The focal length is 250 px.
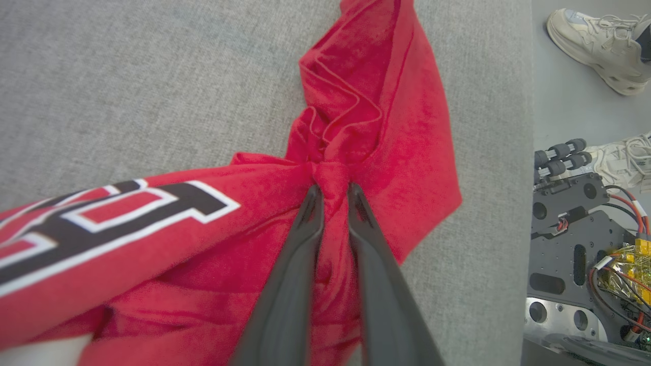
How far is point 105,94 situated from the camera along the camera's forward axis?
102mm

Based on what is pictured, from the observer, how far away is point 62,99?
98 mm

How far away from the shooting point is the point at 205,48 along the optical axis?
0.381 feet

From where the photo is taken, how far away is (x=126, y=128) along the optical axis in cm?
10.1

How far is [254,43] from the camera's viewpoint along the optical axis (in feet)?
0.400

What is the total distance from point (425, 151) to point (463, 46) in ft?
0.291

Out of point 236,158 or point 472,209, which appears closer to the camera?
point 236,158

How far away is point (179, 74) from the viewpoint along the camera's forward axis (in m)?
0.111

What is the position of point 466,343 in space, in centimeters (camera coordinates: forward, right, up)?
(11.3, 6.6, -8.0)

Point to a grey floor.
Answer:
[570,101]

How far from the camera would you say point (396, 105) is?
0.125m

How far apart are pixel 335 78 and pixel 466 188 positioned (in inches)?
3.60

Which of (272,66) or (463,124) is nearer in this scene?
(272,66)

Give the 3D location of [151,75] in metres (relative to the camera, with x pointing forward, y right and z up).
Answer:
(0.108, -0.077, 0.044)

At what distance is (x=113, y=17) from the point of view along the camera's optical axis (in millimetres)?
112

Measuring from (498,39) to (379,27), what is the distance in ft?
0.323

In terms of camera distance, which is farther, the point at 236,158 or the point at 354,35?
the point at 354,35

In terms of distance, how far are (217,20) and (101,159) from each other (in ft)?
0.273
